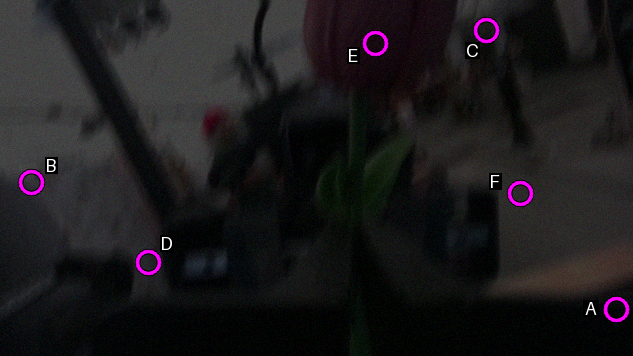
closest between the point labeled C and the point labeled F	the point labeled F
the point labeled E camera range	0.08 m
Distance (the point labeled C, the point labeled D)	5.25 m
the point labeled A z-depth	0.03 m
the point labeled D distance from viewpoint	2.83 m
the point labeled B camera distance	2.21 m
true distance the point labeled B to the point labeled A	2.95 m
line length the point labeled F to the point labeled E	3.26 m
